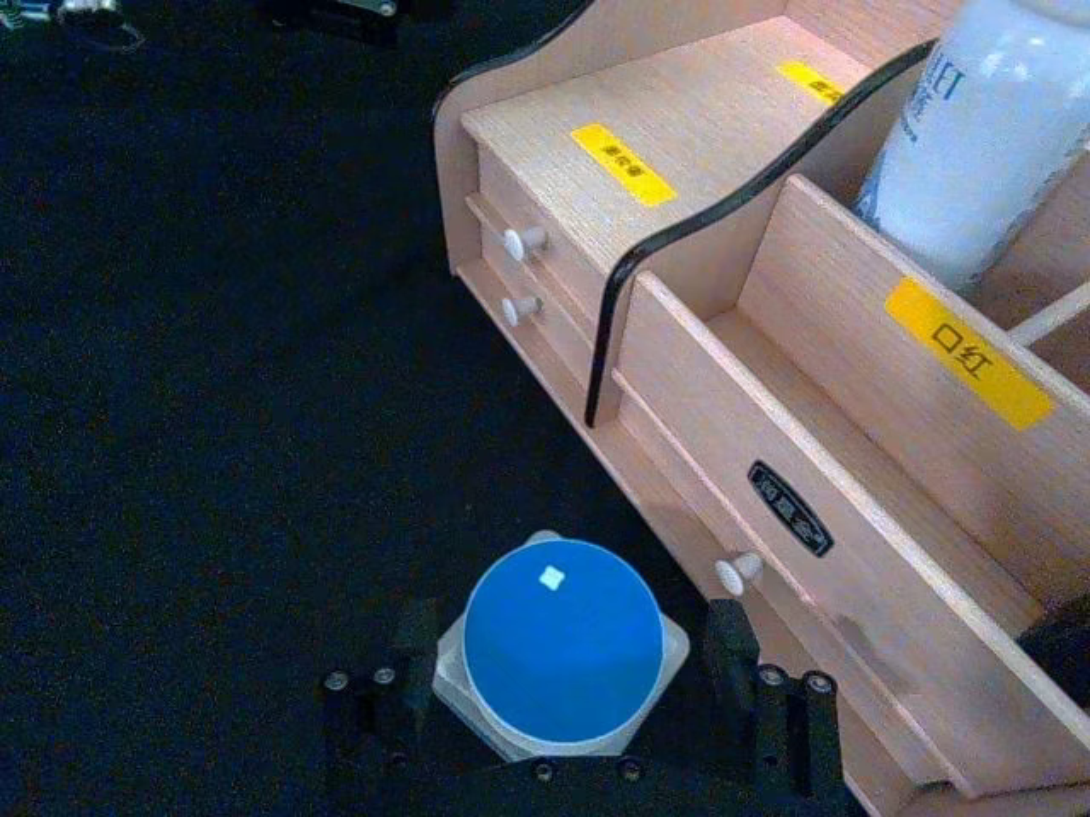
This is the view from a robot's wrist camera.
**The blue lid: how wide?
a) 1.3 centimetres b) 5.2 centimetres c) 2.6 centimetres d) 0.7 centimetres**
b) 5.2 centimetres

